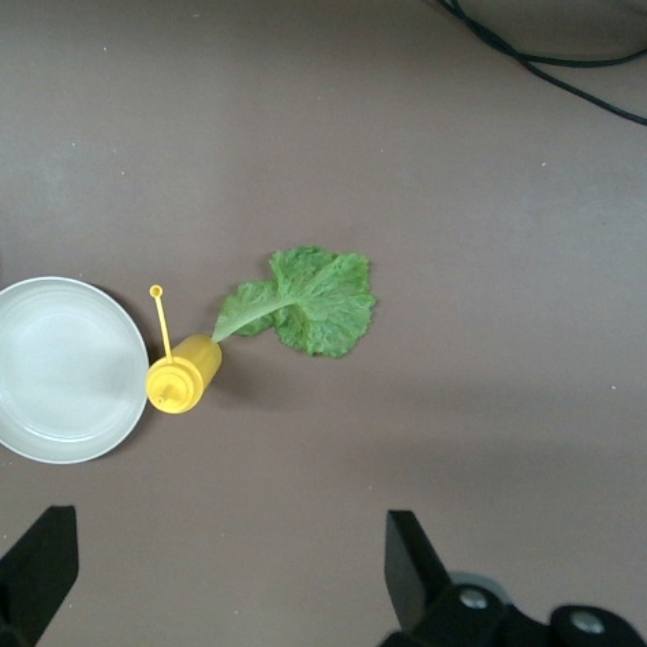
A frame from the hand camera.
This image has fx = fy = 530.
To face the leaf at (317, 300) head-on, the hand should translate six centimetres right and five centimetres up.
I need to move sideways to line up with the yellow bottle at (178, 378), and the move is six centimetres left.
Along where the gripper points, the separation between its tips and the yellow bottle at (178, 378) is twenty-six centimetres.
